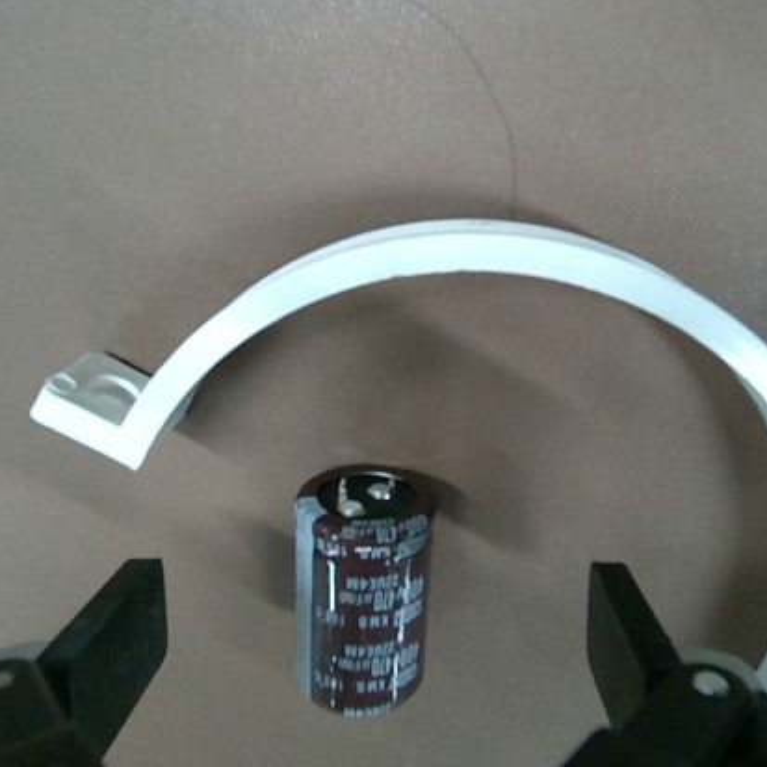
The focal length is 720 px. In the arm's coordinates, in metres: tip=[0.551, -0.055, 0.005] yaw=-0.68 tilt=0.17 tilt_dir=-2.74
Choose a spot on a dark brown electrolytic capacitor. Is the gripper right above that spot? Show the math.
Dark brown electrolytic capacitor: at (366, 593)
Where the gripper would land: (376, 601)
Offset right in the image: about 0.001 m
Offset up in the image: about 0.012 m
Image right, in the arm's axes = (cos(yaw), sin(yaw)) = (cos(-0.68), sin(-0.68)) = (0.778, -0.629)
Image up, in the arm's axes = (-sin(yaw), cos(yaw)) = (0.629, 0.778)
Move = offset right * image right + offset up * image up = 0.001 * (0.778, -0.629) + 0.012 * (0.629, 0.778) = (0.008, 0.009) m
Goal = tip + move = (0.551, -0.055) + (0.008, 0.009) = (0.559, -0.046) m
Distance to move = sqrt(0.008^2 + 0.009^2) = 0.012 m
Lined up (within 0.02 m)? 0.012 < 0.02, so yes
